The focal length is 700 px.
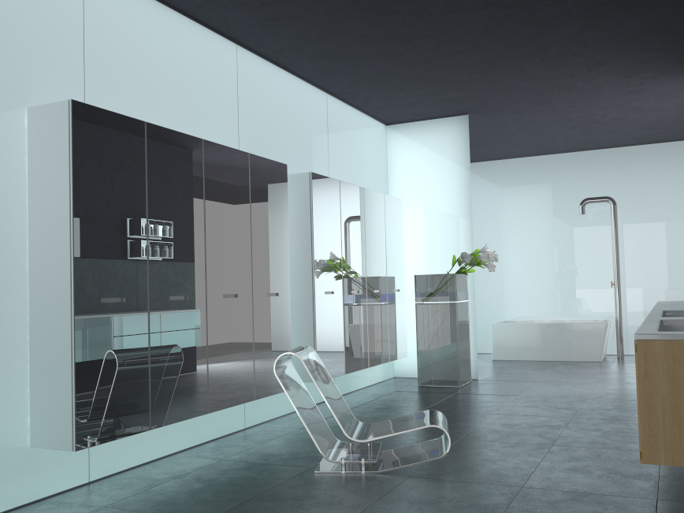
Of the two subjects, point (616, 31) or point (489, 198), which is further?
point (489, 198)

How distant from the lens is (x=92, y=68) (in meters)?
5.16

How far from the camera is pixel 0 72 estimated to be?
4444 millimetres

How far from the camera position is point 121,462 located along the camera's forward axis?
5.24 m

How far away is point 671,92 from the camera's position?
9175 millimetres

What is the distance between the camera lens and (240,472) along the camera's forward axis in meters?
5.12

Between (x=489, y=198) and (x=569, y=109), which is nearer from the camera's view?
(x=569, y=109)

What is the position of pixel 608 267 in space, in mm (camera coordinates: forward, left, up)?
(12702, -4861, -201)

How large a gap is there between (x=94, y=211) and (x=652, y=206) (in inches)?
419

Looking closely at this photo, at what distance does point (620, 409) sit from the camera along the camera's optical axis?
720 centimetres

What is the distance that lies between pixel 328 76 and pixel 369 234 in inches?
77.5

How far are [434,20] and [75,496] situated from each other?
495 cm

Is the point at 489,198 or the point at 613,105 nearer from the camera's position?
the point at 613,105

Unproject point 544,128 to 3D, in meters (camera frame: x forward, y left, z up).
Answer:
(11.04, -3.20, 2.03)

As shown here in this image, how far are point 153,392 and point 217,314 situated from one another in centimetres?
95

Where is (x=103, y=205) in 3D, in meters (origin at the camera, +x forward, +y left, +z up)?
(4.65, 1.58, 0.34)

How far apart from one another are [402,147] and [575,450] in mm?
5911

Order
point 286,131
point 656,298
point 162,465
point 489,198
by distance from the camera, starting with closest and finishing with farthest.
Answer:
point 162,465 → point 286,131 → point 656,298 → point 489,198

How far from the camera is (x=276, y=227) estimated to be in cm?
668

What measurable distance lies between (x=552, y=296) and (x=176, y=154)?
9.47 meters

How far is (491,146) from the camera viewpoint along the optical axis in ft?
40.8

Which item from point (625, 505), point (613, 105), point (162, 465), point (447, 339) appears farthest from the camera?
point (613, 105)

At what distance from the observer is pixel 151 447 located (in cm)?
554
